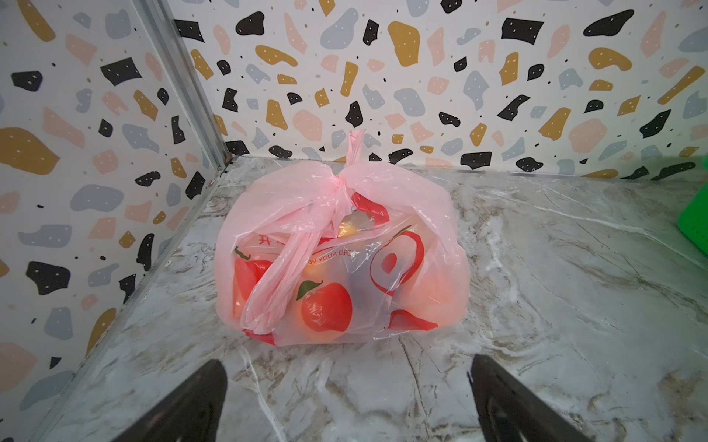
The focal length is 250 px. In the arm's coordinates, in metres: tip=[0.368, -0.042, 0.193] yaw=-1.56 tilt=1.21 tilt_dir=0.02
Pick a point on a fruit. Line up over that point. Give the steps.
Fruit: at (396, 261)
Where the gripper would land: (350, 438)
Gap right in the image ≈ 0.049 m
Gap up in the image ≈ 0.126 m
Image right, in the arm's axes = (cos(yaw), sin(yaw)) = (cos(-1.56), sin(-1.56)) = (0.011, -1.000)
Image up, in the arm's axes = (-sin(yaw), cos(yaw)) = (1.000, 0.011)
Move = gap right × image right + gap up × image up = 0.049 × (0.011, -1.000) + 0.126 × (1.000, 0.011) = (0.127, -0.048) m
New position = tip + move = (0.368, -0.042) + (0.127, -0.048) = (0.495, -0.090) m
Distance to move = √(0.127² + (-0.048)²) = 0.136 m
Lined up already (within 0.02 m)? 0.136 ≥ 0.02, so no
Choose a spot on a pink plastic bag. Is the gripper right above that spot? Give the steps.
Pink plastic bag: at (340, 260)
Where the gripper would land: (350, 438)
Gap right in the image ≈ -0.009 m
Gap up in the image ≈ 0.145 m
Image right, in the arm's axes = (cos(yaw), sin(yaw)) = (cos(-1.56), sin(-1.56)) = (0.011, -1.000)
Image up, in the arm's axes = (-sin(yaw), cos(yaw)) = (1.000, 0.011)
Move = gap right × image right + gap up × image up = -0.009 × (0.011, -1.000) + 0.145 × (1.000, 0.011) = (0.145, 0.011) m
New position = tip + move = (0.368, -0.042) + (0.145, 0.011) = (0.513, -0.031) m
Distance to move = √(0.145² + 0.011²) = 0.145 m
Lined up (within 0.02 m)? 0.145 ≥ 0.02, so no
